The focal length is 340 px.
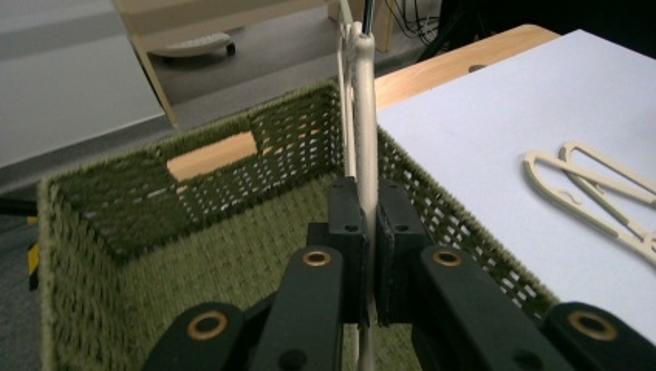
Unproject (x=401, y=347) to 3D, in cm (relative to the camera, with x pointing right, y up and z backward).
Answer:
(6.1, -13.5, -28.1)

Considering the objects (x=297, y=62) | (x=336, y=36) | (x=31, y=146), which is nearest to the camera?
(x=31, y=146)

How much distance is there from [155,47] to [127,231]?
1145mm

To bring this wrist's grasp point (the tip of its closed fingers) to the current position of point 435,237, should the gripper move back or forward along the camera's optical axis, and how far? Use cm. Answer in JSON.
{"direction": "forward", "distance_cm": 14.9}

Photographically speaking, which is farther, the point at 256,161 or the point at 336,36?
the point at 336,36

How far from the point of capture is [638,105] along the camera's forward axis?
19.54 inches

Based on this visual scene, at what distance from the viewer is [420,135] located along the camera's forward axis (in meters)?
0.457

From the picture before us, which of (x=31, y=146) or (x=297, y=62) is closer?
(x=31, y=146)

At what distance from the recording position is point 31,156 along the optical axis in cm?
116.5

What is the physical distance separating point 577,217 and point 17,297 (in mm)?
1370

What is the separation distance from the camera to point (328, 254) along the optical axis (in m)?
0.073

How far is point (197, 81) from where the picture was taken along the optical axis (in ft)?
5.376

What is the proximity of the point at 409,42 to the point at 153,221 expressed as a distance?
1853 millimetres

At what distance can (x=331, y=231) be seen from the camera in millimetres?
78

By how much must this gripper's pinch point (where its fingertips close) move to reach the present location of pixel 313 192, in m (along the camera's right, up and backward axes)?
(-0.027, 0.000, -0.271)

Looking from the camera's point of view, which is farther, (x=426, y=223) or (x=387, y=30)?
(x=387, y=30)

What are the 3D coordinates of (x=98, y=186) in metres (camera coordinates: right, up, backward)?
(-0.189, 0.000, -0.274)

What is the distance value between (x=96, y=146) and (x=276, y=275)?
128.6 cm

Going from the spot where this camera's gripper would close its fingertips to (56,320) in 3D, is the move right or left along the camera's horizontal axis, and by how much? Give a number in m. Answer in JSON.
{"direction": "left", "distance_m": 0.165}

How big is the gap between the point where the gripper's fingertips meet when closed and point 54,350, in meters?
0.187

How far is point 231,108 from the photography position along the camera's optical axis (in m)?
1.493

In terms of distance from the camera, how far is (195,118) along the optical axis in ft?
4.757

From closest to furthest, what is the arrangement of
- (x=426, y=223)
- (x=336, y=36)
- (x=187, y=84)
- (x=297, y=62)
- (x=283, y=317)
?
(x=283, y=317)
(x=426, y=223)
(x=187, y=84)
(x=297, y=62)
(x=336, y=36)

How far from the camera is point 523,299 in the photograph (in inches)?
8.07

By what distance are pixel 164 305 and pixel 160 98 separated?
1.219 metres

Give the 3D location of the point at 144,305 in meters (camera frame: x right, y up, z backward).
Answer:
(-0.166, -0.108, -0.302)

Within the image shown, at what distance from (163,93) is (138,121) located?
14.6cm
